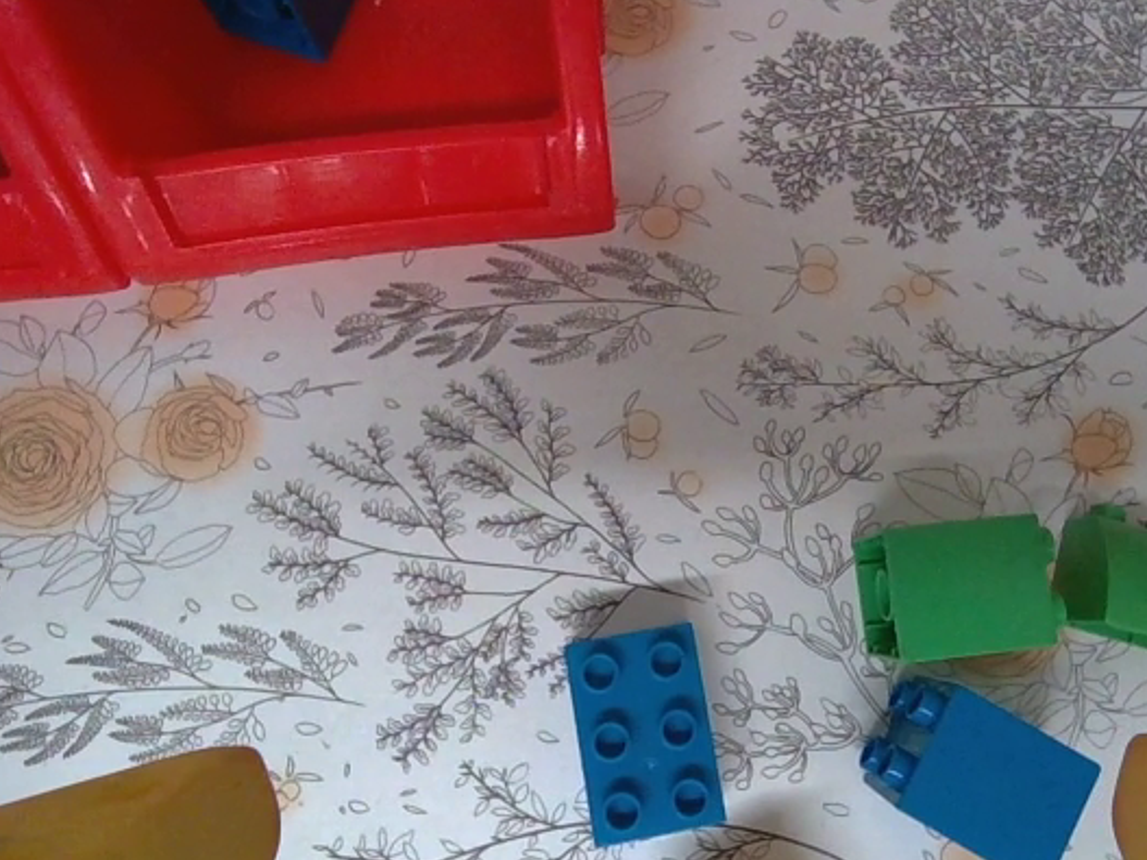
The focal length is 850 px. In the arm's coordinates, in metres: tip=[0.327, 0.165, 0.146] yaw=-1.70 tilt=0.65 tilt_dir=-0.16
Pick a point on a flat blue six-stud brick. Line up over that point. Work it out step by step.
Flat blue six-stud brick: pixel (645, 730)
Spot straight below the gripper: (682, 710)
Error right in the picture ~ -0.009 m
Error up in the picture ~ -0.004 m
Picture right, in the arm's axes = (cos(yaw), sin(yaw)) = (cos(-1.70), sin(-1.70)) = (-0.129, -0.992)
Picture up, in the arm's axes = (-sin(yaw), cos(yaw)) = (0.992, -0.129)
Move = error right * picture right + error up * picture up = -0.009 * (-0.129, -0.992) + (-0.004) * (0.992, -0.129) = (-0.003, 0.009) m
Target = tip + move = (0.327, 0.165) + (-0.003, 0.009) = (0.324, 0.174) m
Distance to move = sqrt((-0.003)**2 + 0.009**2) = 0.009 m
Lined up to begin with (within 0.02 m)? 0.009 < 0.02, so yes
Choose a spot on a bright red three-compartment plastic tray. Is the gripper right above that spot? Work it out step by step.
Bright red three-compartment plastic tray: pixel (355, 170)
Spot straight below the gripper: (682, 710)
Error right in the picture ~ -0.075 m
Error up in the picture ~ 0.125 m
Picture right, in the arm's axes = (cos(yaw), sin(yaw)) = (cos(-1.70), sin(-1.70)) = (-0.129, -0.992)
Picture up, in the arm's axes = (-sin(yaw), cos(yaw)) = (0.992, -0.129)
Move = error right * picture right + error up * picture up = -0.075 * (-0.129, -0.992) + 0.125 * (0.992, -0.129) = (0.134, 0.058) m
Target = tip + move = (0.327, 0.165) + (0.134, 0.058) = (0.461, 0.223) m
Distance to move = sqrt(0.134**2 + 0.058**2) = 0.146 m
Lined up (within 0.02 m)? 0.146 >= 0.02, so no
